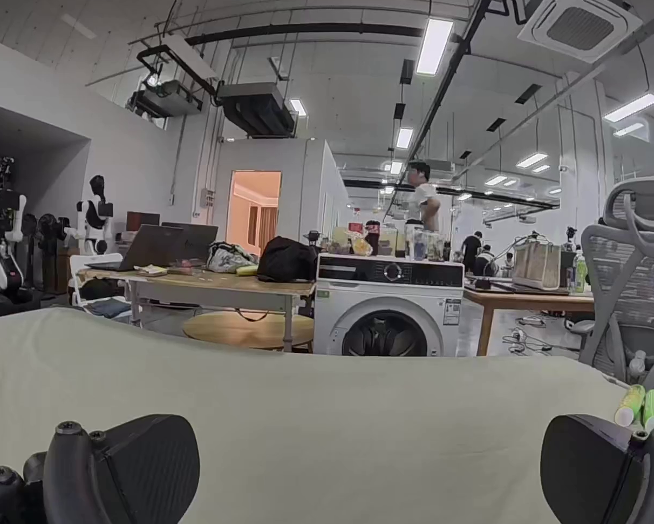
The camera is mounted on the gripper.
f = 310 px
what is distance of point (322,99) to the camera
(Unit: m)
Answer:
Approx. 7.33 meters
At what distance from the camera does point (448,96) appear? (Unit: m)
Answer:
Approx. 6.67 meters
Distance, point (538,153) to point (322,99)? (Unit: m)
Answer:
Approx. 5.58 meters
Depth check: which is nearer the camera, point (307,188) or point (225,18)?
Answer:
Point (225,18)
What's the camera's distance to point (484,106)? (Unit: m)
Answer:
Approx. 6.73 meters
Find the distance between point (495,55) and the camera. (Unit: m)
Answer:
Approx. 4.76 meters
